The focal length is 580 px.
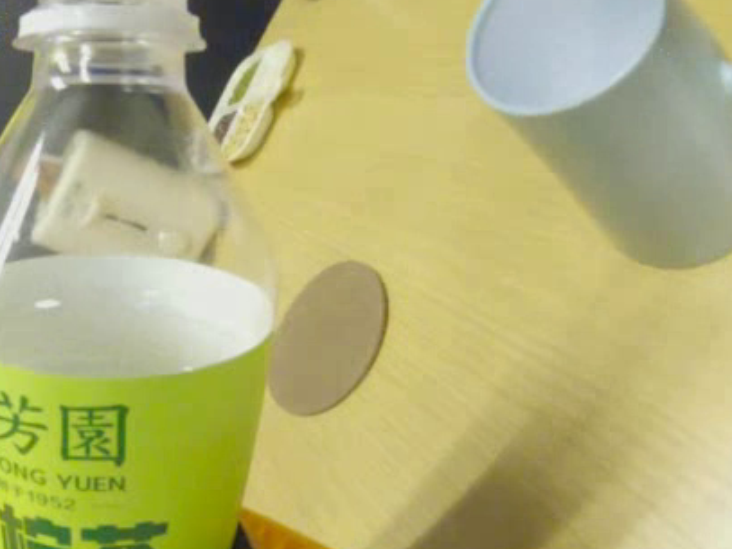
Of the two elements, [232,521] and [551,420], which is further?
[551,420]

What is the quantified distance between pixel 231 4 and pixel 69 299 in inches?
34.08

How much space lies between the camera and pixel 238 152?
0.61 m

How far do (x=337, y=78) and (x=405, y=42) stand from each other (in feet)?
0.36

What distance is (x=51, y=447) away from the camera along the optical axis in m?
0.07

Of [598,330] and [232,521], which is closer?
[232,521]

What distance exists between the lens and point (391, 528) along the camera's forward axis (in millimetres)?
232

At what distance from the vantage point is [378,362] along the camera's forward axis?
0.992 feet

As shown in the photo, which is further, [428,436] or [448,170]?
[448,170]

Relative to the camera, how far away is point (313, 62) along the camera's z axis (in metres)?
0.61

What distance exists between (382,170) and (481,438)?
0.23 meters

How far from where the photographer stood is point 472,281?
28.1cm

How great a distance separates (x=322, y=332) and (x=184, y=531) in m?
0.27

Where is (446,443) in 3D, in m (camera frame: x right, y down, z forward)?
(0.040, 0.079, 0.239)

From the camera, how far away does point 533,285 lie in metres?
0.25

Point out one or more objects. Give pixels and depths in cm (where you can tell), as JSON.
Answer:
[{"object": "wooden table", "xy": [614, 418]}, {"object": "bottle", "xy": [103, 382], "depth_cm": 7.1}, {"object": "round coaster", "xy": [328, 337], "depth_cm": 34.8}, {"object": "white cup", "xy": [623, 98]}]

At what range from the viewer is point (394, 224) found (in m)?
0.36

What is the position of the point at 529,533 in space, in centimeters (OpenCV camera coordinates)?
(7.0, 10.0, 18.5)
